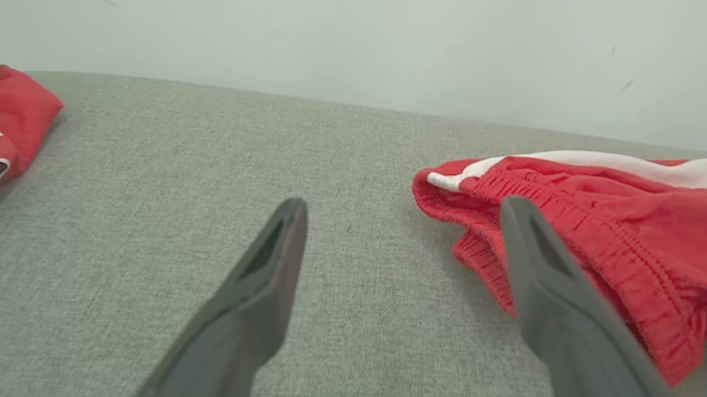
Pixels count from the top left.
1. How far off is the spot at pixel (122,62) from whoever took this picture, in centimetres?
The spot at pixel (122,62) sits about 51.4 cm away.
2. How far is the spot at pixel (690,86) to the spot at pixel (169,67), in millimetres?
About 564 mm.
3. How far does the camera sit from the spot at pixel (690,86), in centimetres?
About 49.7 cm from the camera.
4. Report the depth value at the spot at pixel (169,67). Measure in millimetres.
Depth: 514 mm.
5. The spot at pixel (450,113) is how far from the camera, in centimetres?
Around 52.7 cm.
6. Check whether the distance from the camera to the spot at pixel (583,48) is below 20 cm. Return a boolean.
False
